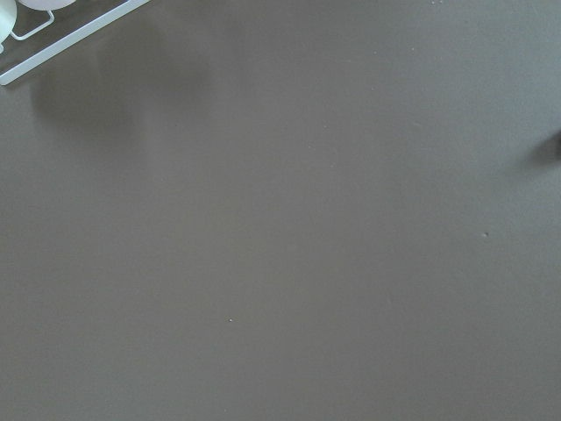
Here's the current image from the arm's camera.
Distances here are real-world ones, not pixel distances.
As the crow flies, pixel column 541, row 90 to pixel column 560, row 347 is 11.0 inches.
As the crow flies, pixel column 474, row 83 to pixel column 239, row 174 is 11.1 inches.
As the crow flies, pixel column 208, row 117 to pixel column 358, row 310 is 10.0 inches.
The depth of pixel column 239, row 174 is 16.8 inches.
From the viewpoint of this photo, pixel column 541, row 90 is 18.1 inches away.
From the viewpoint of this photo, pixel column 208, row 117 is 17.1 inches away.
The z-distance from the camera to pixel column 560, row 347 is 16.5 inches.
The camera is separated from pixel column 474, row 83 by 18.0 inches.
